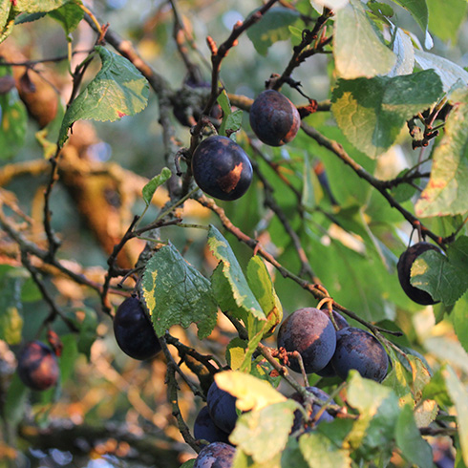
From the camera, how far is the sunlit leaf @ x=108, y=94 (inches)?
Looks like 14.7 inches.

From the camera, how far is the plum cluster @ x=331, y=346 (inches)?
Looks like 14.3 inches.

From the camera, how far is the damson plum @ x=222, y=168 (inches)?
Looks like 14.3 inches.

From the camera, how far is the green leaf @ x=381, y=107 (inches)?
Looks like 14.3 inches.

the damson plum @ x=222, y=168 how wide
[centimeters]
Approximately 2.6 centimeters.

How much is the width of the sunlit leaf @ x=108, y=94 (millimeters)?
35 millimeters wide.

